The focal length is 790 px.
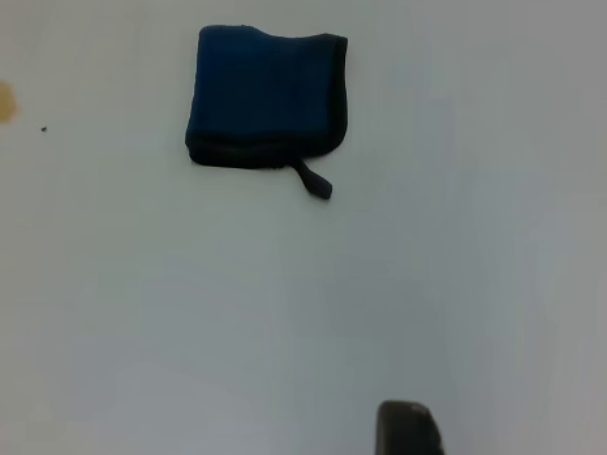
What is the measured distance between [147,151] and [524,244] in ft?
0.866

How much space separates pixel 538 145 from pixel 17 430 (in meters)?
0.392

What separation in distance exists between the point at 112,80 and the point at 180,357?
0.228 m

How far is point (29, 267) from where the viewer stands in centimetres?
51.0

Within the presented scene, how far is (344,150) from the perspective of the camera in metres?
0.563

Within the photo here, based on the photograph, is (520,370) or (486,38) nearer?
(520,370)

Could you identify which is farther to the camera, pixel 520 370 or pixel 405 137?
pixel 405 137

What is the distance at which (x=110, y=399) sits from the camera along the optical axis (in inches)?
18.43

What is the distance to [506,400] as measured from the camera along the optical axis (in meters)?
0.477

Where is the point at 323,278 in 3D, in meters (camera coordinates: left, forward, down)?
(-0.013, 0.513, 0.033)

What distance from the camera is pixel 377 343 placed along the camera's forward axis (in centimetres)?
49.2

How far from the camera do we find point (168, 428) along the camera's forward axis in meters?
0.461

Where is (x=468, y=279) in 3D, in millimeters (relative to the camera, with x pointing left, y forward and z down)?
(-105, 516, 34)

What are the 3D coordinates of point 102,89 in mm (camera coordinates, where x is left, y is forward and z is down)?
(149, 584, -103)

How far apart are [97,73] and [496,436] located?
14.84 inches

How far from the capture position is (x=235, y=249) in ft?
1.711

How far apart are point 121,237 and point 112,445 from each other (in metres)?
0.138

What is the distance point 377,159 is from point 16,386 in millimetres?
281

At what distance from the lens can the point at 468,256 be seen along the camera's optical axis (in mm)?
524

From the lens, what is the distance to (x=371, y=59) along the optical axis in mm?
604
